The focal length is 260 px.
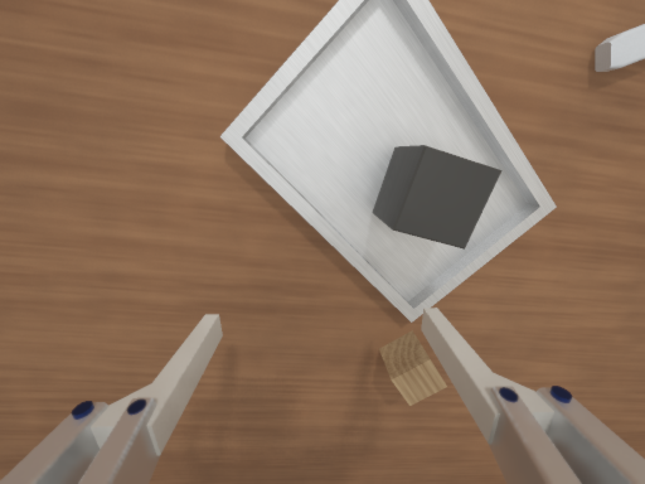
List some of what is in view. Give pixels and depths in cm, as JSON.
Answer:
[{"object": "tray", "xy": [357, 135], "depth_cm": 15.2}, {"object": "block", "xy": [411, 368], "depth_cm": 17.8}]

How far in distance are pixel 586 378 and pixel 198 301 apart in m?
0.341

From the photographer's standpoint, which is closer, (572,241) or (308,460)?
(572,241)

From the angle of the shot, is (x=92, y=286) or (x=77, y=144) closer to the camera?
(x=77, y=144)

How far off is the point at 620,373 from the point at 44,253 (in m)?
0.466

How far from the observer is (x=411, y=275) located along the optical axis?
0.185 m

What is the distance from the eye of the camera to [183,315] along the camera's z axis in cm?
18.5

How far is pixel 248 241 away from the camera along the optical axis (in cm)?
17.1

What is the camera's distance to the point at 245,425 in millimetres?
223

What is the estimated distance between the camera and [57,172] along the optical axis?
14.9 cm

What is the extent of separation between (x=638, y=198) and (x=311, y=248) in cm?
23.0

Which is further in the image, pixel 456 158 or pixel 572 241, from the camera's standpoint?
pixel 572 241

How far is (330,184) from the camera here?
0.160m

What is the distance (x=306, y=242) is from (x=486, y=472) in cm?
31.4

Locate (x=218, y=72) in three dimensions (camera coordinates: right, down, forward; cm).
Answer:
(-5.5, -9.0, 13.9)

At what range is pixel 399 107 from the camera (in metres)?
0.149

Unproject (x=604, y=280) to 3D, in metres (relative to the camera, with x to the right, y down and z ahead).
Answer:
(0.219, 0.030, 0.203)

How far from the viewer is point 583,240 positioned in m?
0.190
